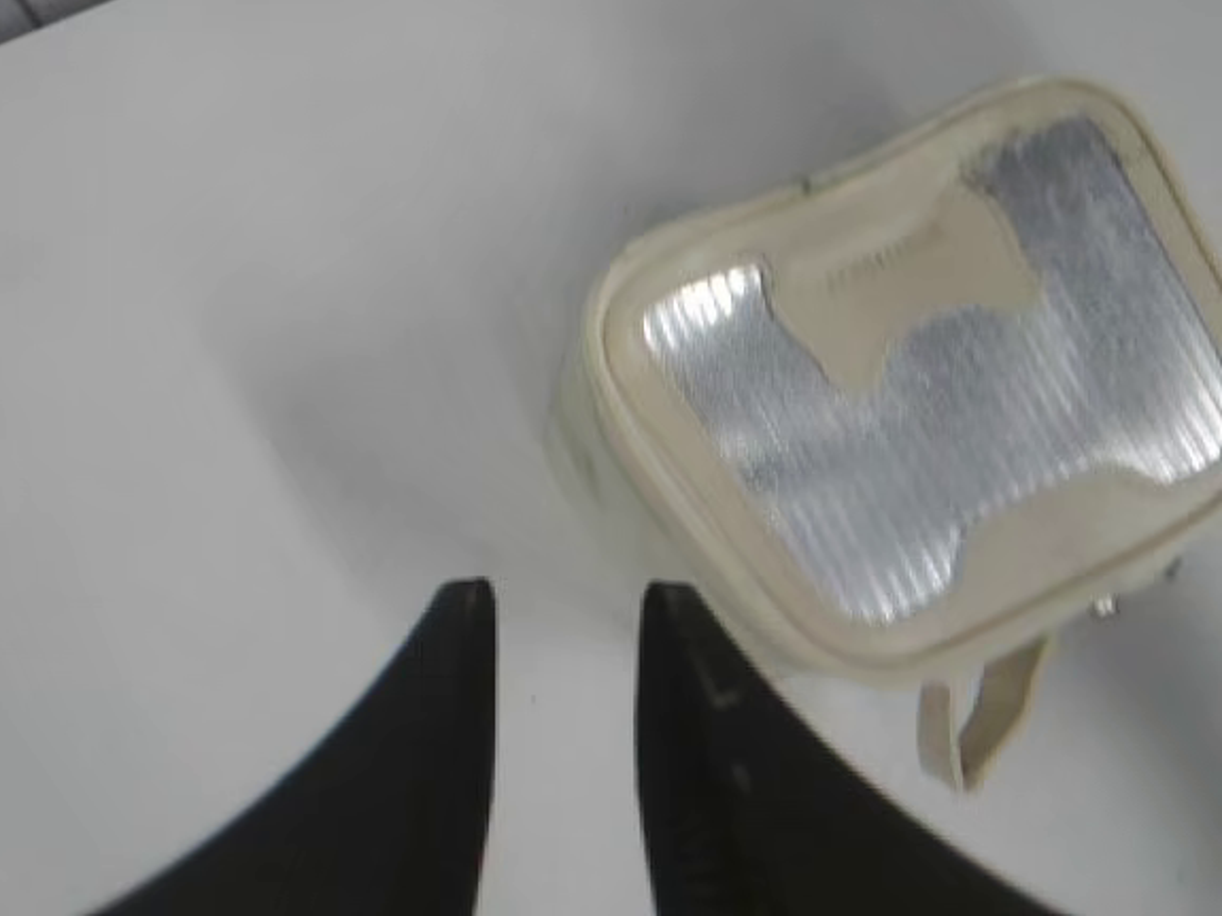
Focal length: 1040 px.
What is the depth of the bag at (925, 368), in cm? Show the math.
Physical size ~ 14.7 cm
Endpoints: (742, 205), (1158, 575)
Size in pixels = sqrt((1158 - 742)**2 + (575 - 205)**2) = 557 px
Depth = focal length * physical size / size in pixels = 1040 * 14.7 / 557 = 27.4 cm
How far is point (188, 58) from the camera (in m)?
0.46
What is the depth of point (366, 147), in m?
0.45
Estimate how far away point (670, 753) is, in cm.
9.4
